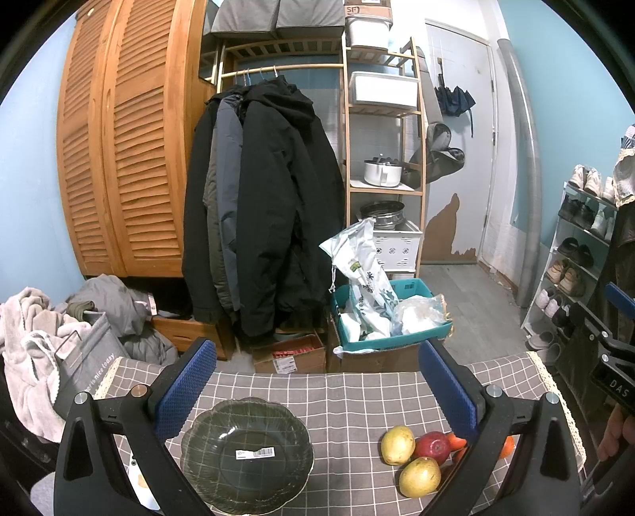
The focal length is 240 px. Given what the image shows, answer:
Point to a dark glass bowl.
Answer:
[246,453]

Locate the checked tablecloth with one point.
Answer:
(350, 401)

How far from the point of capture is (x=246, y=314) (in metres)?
0.681

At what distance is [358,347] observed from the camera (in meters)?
0.641

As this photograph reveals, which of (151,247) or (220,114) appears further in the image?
(151,247)

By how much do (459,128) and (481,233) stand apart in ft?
2.903

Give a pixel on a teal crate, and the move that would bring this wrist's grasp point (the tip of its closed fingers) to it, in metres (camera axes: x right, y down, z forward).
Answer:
(396, 317), offset (0.247, 0.118, 0.579)

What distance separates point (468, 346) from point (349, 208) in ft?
3.001

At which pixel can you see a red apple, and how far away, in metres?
[434,447], 0.292 metres

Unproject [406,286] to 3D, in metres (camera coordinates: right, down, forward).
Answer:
(0.347, 0.071, 0.883)

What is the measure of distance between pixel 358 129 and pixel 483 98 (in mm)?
1291

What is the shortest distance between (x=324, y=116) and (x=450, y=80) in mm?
1151

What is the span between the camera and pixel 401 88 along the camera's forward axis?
610mm

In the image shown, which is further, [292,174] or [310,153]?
[310,153]

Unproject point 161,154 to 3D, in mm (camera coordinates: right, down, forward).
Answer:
(-480, -351, 585)

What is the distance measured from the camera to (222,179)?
58.5 centimetres

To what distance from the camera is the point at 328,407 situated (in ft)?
1.396

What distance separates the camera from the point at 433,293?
146.9 cm

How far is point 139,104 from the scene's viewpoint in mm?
494

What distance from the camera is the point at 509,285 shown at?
1.448 m

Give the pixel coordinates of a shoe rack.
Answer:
(576, 253)

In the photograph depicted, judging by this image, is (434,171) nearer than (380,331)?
No
